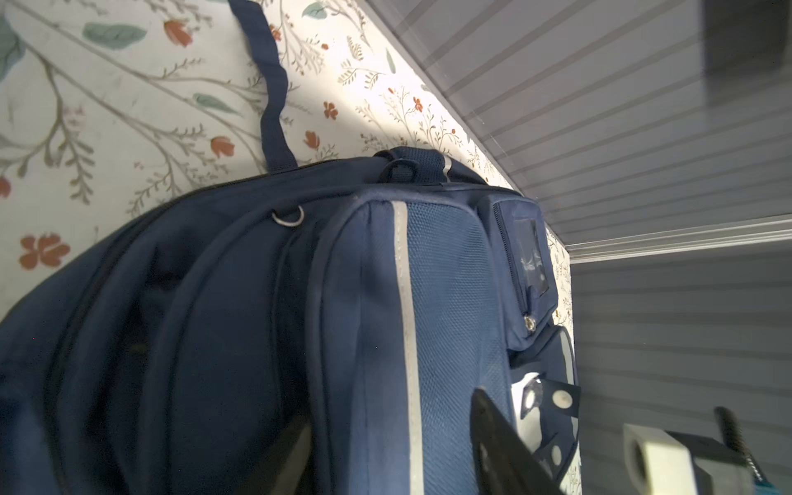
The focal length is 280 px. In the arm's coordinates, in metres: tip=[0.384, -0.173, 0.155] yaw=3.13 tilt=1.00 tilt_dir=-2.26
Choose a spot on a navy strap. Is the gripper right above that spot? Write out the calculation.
Navy strap: at (268, 57)
Where the gripper would land: (368, 400)
Offset right in the image ~ -0.016 m
Offset up in the image ~ 0.225 m
Image right, in the arm's axes = (cos(yaw), sin(yaw)) = (cos(3.13), sin(3.13)) = (-1.000, 0.012)
Image up, in the arm's axes = (-sin(yaw), cos(yaw)) = (-0.012, -1.000)
Move = offset right * image right + offset up * image up = -0.016 * (-1.000, 0.012) + 0.225 * (-0.012, -1.000) = (0.013, -0.225) m
Goal = tip + move = (0.384, -0.173) + (0.013, -0.225) = (0.397, -0.398) m
Length of the move = sqrt(0.013**2 + (-0.225)**2) = 0.225 m
Lined up (within 0.02 m)? 0.225 >= 0.02, so no
